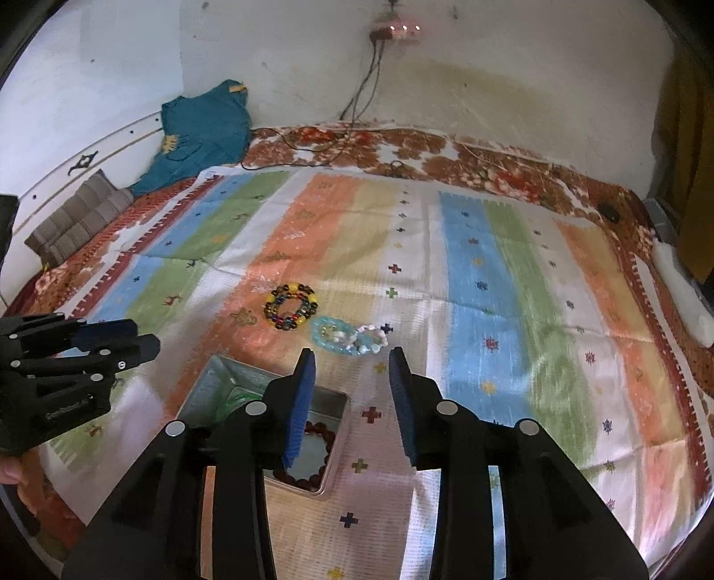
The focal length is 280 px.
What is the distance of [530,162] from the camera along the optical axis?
0.73 metres

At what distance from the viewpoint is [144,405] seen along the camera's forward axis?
0.23 metres

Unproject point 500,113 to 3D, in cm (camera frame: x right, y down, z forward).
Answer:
(49.9, -61.5, 70.3)

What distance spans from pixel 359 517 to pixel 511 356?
0.26 metres

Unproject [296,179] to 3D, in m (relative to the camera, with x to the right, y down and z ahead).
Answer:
(-0.152, -0.285, 0.647)

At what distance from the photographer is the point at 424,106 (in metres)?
0.77

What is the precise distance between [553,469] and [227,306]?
0.39 meters

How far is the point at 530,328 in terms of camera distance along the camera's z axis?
33.8cm

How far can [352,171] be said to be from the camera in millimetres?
702

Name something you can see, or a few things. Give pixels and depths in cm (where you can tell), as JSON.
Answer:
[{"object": "red bead bracelet", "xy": [321, 430]}, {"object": "multicoloured bead bracelet", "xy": [291, 306]}, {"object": "green bangle", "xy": [241, 394]}, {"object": "silver metal tin", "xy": [209, 379], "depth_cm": 22.9}]

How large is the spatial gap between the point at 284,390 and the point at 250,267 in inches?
14.64

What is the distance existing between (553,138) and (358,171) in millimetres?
740

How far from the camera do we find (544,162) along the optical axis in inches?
29.01

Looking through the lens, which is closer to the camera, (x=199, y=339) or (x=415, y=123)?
(x=199, y=339)

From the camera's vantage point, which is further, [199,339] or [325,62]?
[325,62]

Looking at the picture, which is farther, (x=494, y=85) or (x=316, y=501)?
(x=494, y=85)

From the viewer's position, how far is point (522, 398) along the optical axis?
0.27 meters

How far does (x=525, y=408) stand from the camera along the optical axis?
0.26 m
